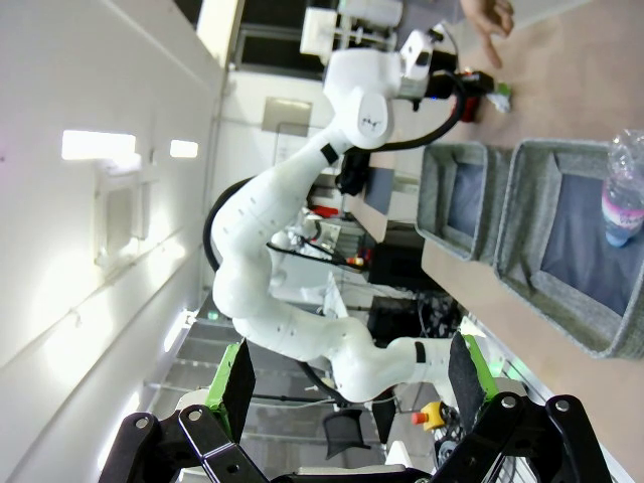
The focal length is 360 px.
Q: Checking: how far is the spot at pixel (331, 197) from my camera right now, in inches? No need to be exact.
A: 228 in
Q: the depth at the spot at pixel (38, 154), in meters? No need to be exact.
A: 1.55 m
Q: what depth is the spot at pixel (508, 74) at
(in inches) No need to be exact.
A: 24 in
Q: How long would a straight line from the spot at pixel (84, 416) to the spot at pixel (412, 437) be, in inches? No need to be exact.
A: 93 in
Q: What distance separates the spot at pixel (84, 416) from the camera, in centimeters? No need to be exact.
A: 213 cm
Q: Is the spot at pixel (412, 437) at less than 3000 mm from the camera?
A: yes
